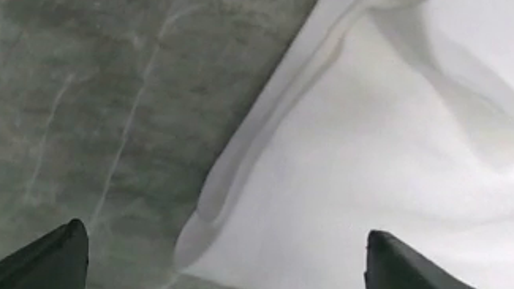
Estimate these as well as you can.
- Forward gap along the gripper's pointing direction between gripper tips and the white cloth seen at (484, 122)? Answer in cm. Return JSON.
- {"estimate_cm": 8.7}
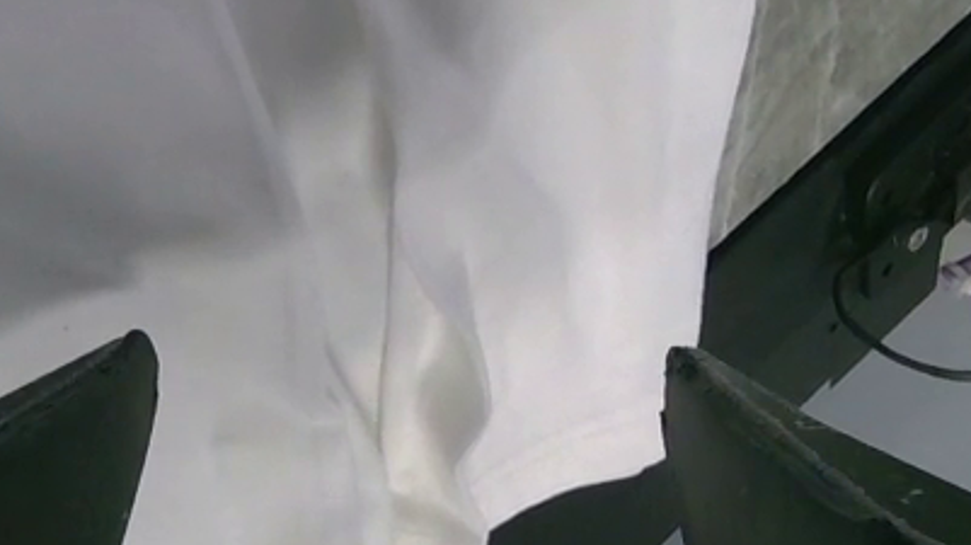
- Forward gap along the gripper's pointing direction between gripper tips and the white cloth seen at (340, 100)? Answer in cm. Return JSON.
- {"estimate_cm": 5.4}
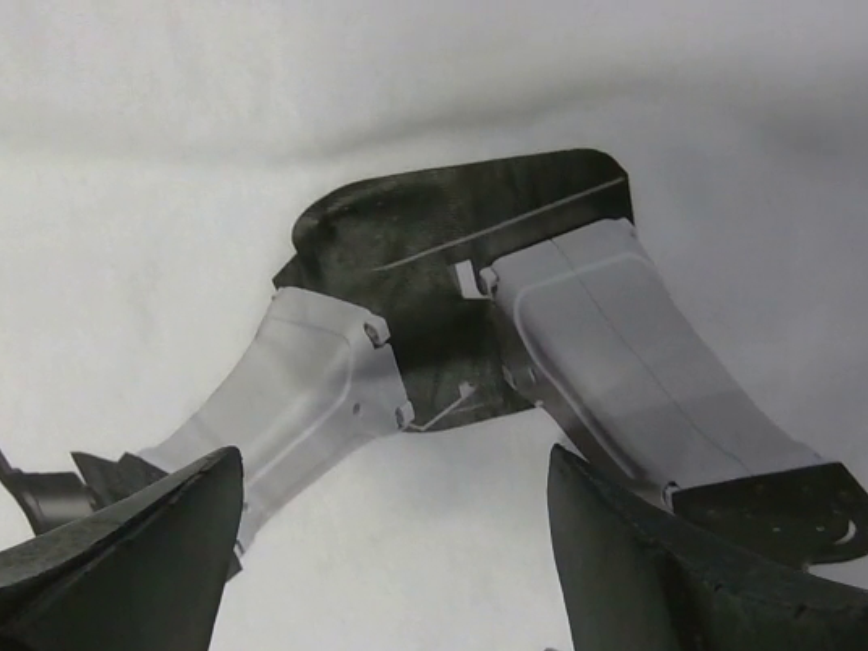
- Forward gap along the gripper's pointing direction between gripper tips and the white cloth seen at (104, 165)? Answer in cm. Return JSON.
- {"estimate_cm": 6.4}
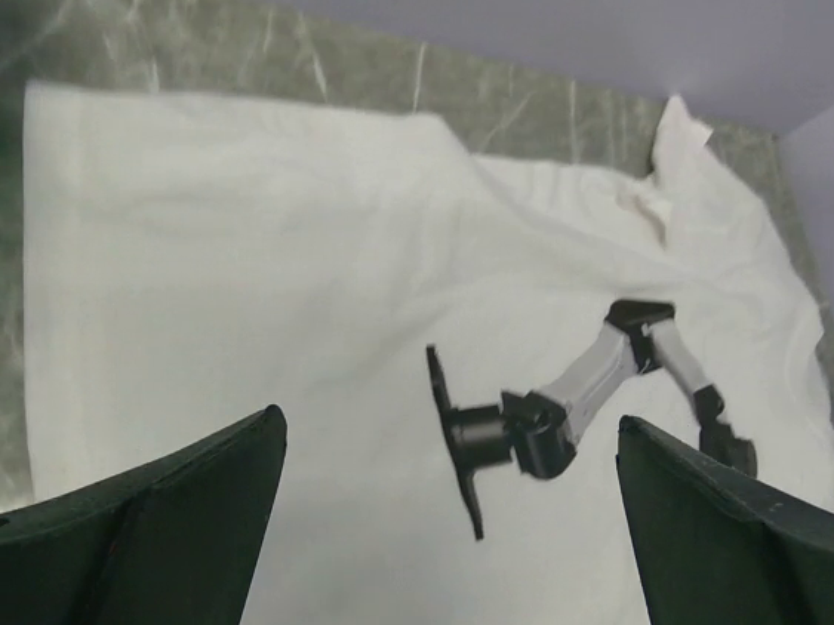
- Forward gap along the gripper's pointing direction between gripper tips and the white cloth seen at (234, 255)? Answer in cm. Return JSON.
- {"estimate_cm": 15.7}
